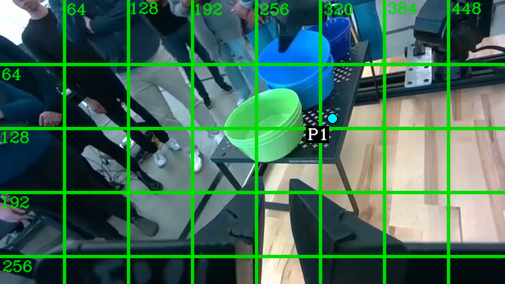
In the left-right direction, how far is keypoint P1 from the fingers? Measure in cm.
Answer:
right 10.6 cm
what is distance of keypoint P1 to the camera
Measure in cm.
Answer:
~38.6 cm
